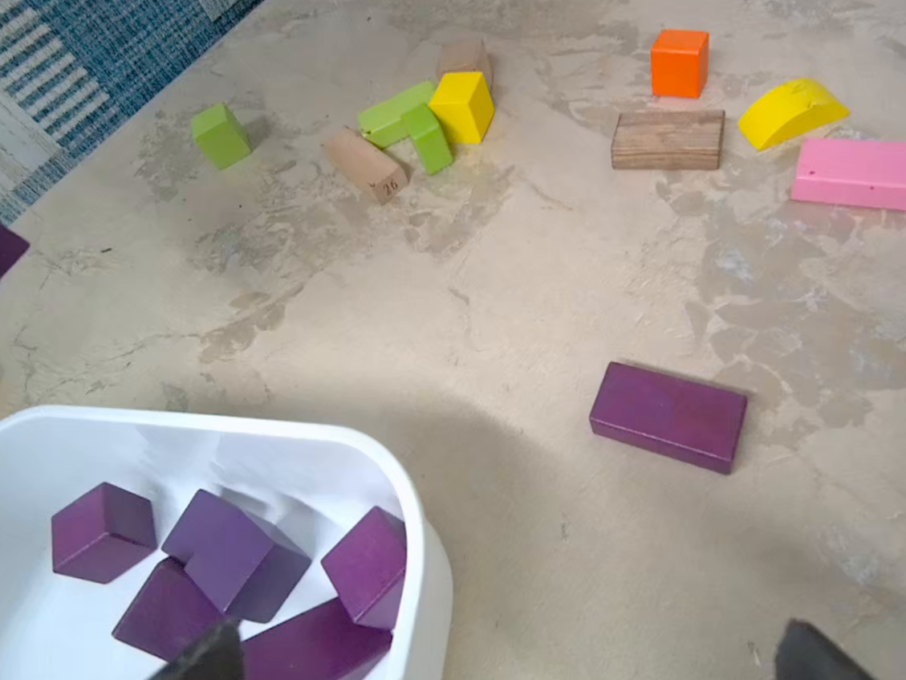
1. Which of the small dark purple matte brick at pixel 368,557 or the purple bar at pixel 662,413 has the larger y coordinate if y increases downward in the image?
The small dark purple matte brick.
2. In the camera image, which one lacks the other on its left side: the small dark purple matte brick at pixel 368,557 or the purple bar at pixel 662,413?
The small dark purple matte brick.
3. Were the wrist camera rolled upside down about its lens axis, would the purple bar at pixel 662,413 show up to the left or right of the lime green block at pixel 384,129?
Left.
4. Reading the image from its top edge downward, does the purple bar at pixel 662,413 come before the small dark purple matte brick at pixel 368,557?
Yes.
